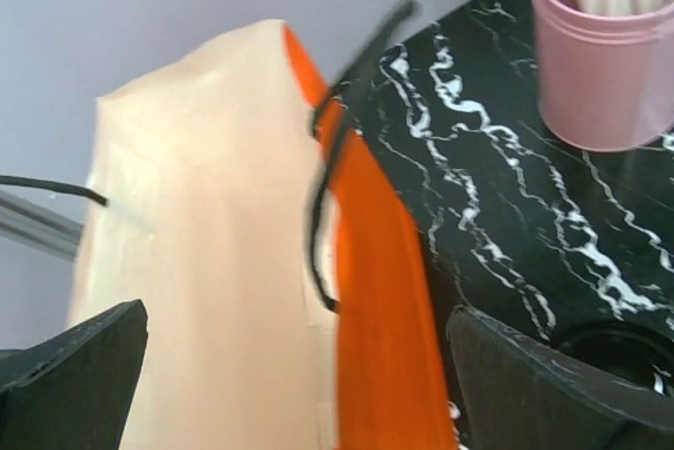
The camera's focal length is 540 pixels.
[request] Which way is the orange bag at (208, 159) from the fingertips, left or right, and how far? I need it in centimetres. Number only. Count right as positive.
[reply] -6.1
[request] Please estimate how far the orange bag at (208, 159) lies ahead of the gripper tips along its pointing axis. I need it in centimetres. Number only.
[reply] 18.6
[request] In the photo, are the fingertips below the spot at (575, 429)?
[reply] no
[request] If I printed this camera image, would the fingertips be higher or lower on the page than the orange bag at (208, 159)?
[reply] lower
